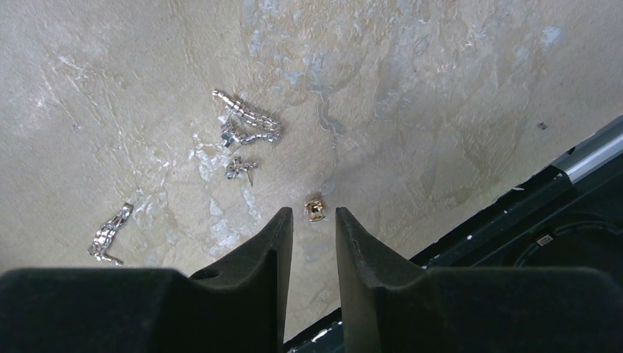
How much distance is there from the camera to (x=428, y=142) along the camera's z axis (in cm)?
16.5

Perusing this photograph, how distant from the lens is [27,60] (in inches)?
5.51

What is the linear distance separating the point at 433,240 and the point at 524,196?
56mm

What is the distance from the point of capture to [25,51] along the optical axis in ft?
0.45

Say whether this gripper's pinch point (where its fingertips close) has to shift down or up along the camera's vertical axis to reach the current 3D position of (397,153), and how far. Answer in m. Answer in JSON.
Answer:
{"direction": "up", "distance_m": 0.030}

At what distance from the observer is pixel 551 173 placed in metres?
0.18

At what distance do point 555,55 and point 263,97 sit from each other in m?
0.14

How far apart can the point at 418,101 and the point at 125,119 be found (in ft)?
0.47

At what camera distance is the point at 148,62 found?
0.14m

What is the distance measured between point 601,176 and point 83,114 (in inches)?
10.57

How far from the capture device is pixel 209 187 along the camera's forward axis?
16.9 centimetres

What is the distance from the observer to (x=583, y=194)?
0.572ft

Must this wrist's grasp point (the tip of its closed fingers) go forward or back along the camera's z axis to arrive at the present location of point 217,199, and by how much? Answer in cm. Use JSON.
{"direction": "forward", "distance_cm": 2.2}

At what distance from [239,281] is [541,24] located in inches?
6.68

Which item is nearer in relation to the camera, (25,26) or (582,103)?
(25,26)

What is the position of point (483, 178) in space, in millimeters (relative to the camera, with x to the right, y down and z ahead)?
(92, -2, 175)

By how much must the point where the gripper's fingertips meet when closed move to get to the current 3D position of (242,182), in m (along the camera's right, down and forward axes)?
(-0.038, -0.015, 0.019)

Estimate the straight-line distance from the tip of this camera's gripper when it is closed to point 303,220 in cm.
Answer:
3.2

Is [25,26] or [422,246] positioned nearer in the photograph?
[25,26]

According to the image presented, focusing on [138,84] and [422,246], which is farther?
[422,246]

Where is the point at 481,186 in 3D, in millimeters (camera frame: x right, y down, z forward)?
(92, 3, 177)

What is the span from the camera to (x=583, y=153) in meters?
0.17

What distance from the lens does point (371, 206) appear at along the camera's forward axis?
17.9cm

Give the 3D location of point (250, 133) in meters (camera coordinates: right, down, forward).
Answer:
(-0.033, -0.024, 0.158)

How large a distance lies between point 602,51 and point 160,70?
0.21 metres
